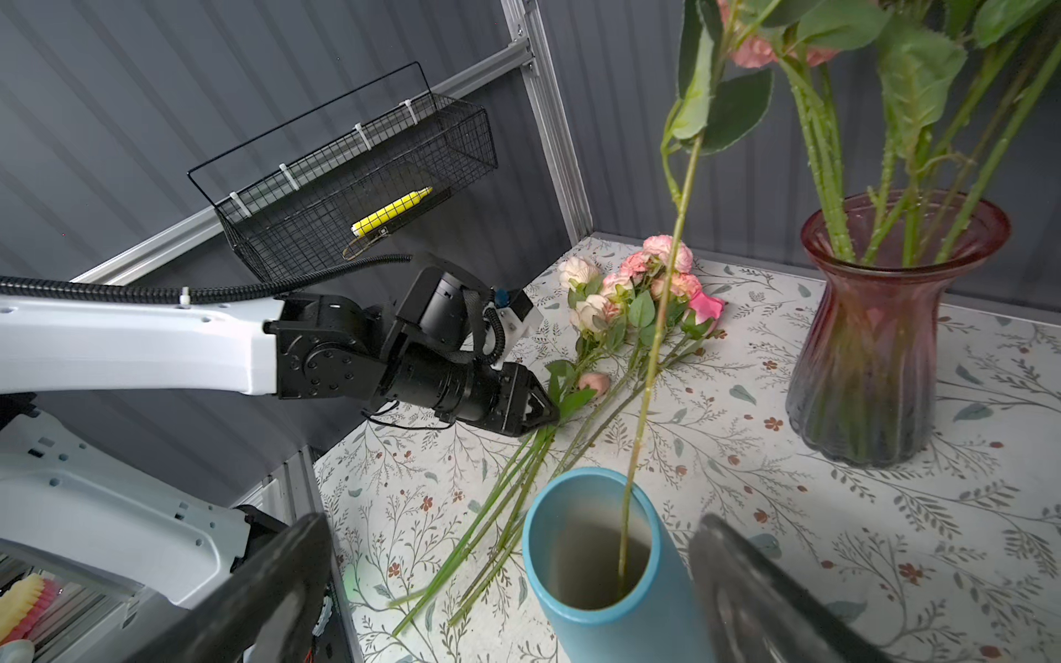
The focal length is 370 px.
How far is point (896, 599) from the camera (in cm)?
28.1
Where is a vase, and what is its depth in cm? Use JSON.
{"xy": [642, 627], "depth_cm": 16.5}
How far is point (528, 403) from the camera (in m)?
0.373
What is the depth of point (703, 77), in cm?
14.3
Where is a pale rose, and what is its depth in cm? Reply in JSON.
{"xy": [657, 245], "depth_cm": 56.3}
